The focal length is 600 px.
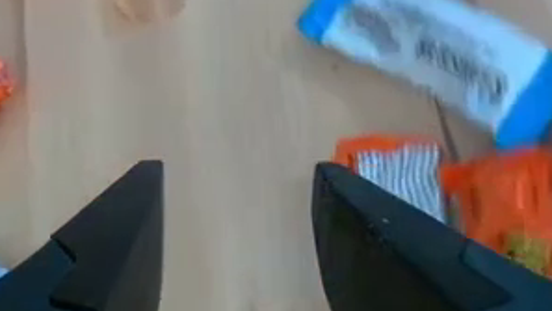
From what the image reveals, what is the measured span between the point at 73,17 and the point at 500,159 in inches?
7.68

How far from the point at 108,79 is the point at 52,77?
0.103ft

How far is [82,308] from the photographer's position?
6.0 centimetres

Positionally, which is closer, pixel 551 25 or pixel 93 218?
pixel 93 218

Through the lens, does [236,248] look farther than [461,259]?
Yes

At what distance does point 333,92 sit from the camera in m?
0.23

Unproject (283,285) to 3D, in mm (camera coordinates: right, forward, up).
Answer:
(2, 224, -46)

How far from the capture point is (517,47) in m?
0.20

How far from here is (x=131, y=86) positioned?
25.9 cm

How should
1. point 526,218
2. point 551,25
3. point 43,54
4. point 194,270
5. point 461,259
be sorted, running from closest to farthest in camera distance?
point 461,259, point 526,218, point 551,25, point 194,270, point 43,54

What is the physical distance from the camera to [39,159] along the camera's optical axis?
0.27 metres

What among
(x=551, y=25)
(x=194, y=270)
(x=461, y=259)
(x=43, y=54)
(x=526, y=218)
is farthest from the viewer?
(x=43, y=54)

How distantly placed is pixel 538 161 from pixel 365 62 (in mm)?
65

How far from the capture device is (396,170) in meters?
0.21

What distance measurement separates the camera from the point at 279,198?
0.756 feet

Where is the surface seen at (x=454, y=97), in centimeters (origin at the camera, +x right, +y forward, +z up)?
(5.7, 20.6, 1.9)

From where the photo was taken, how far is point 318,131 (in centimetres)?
23.1

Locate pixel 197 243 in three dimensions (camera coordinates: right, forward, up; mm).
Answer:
(-31, 236, -33)

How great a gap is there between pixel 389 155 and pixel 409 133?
0.055 ft

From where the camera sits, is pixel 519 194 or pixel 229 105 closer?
pixel 519 194

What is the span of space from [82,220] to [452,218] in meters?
0.15

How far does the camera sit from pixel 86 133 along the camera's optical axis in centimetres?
26.1

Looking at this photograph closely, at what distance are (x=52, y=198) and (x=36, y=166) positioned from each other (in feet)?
0.06
